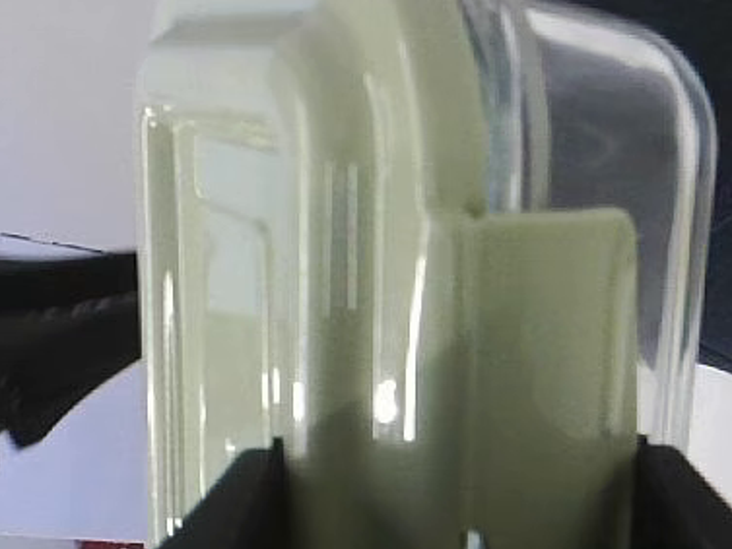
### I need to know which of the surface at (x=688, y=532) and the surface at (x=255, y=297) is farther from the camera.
surface at (x=255, y=297)

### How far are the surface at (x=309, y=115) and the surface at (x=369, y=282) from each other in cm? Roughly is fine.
2

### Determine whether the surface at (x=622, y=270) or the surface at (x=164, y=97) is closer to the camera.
surface at (x=622, y=270)

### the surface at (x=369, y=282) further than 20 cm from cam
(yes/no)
No.

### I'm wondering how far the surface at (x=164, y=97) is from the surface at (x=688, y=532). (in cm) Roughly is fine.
9

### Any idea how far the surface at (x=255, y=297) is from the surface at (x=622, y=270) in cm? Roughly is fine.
5

